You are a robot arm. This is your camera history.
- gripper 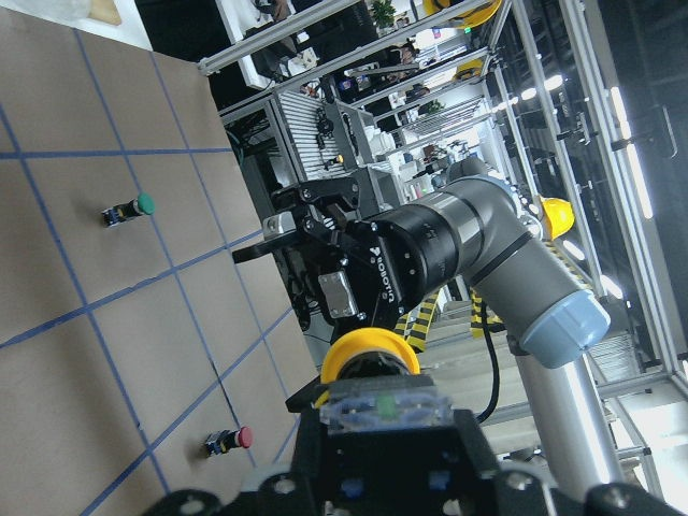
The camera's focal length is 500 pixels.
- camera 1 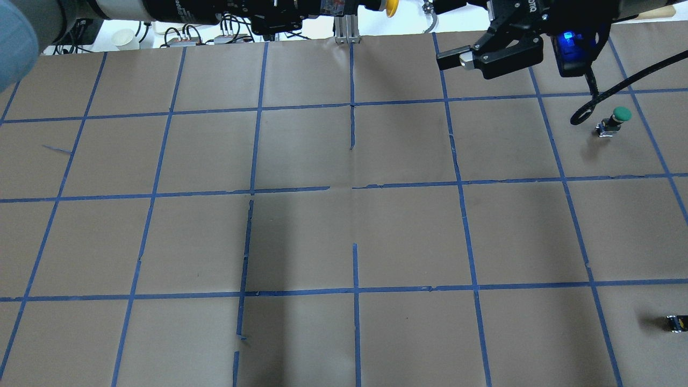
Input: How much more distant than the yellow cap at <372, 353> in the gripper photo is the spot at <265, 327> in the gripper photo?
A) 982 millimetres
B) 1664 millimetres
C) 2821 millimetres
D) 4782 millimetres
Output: A) 982 millimetres
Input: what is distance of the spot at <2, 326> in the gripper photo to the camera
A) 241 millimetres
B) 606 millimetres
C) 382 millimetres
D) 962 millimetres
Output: B) 606 millimetres
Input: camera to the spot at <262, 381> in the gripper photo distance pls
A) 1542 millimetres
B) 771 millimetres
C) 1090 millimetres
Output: C) 1090 millimetres
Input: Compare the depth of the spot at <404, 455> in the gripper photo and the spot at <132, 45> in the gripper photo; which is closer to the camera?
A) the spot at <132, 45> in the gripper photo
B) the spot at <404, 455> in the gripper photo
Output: B) the spot at <404, 455> in the gripper photo
